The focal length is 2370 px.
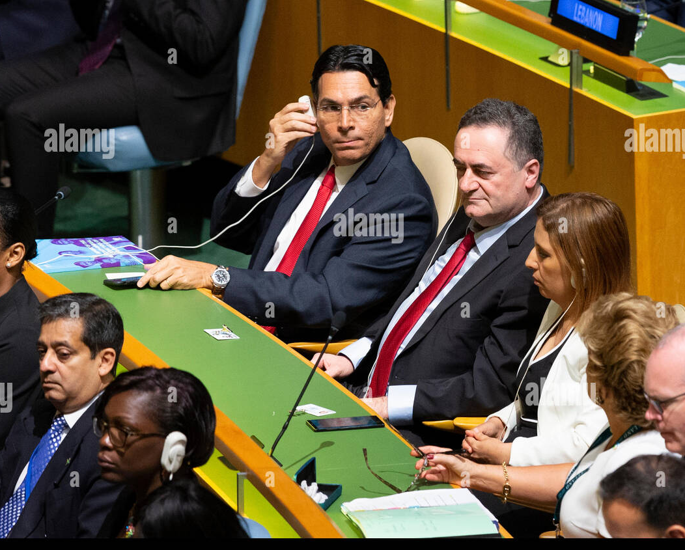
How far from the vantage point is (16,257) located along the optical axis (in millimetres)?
5798

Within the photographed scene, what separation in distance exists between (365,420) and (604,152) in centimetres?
200

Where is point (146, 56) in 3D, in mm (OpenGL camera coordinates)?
(-696, 776, -8416)

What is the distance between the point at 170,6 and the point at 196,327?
100.0 inches

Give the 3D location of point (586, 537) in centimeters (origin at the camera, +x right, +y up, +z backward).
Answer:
(40, -43, -391)

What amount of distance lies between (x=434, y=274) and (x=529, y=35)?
166cm

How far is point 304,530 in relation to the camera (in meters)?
4.00

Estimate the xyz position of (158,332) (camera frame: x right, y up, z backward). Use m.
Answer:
(-0.44, -0.14, -5.74)

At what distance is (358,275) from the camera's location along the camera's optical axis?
6.38 meters

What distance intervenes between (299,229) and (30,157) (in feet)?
6.02

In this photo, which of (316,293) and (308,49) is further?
(308,49)

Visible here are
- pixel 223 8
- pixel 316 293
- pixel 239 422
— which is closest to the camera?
pixel 239 422

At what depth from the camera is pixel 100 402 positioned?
4.26 m

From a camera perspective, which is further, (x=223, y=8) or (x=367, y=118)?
(x=223, y=8)

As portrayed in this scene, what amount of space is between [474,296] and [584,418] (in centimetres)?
96

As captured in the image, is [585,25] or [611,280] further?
[585,25]

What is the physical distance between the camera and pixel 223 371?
5396mm

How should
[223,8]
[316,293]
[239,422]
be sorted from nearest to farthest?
1. [239,422]
2. [316,293]
3. [223,8]

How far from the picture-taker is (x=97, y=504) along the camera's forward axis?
15.0ft

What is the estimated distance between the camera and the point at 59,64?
8.88 metres

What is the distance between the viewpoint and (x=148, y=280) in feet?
20.6

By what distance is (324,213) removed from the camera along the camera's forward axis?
671 centimetres

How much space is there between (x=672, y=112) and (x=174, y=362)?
6.10 ft
